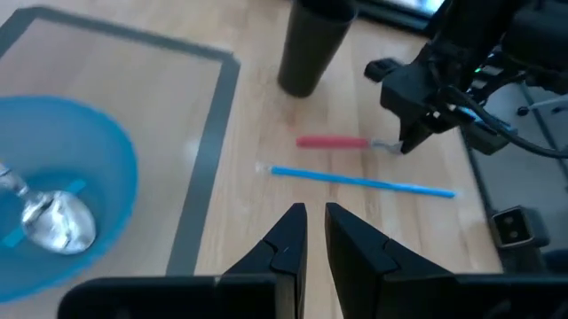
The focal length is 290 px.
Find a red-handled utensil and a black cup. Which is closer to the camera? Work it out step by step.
Red-handled utensil: pixel (331, 141), depth ≈ 39.7 cm
Black cup: pixel (310, 44), depth ≈ 34.2 cm
Depths: 34.2 < 39.7
Answer: black cup
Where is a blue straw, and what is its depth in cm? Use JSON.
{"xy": [360, 181], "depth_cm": 37.2}
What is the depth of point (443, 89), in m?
0.29
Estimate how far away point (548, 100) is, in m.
2.14
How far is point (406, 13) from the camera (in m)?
0.61
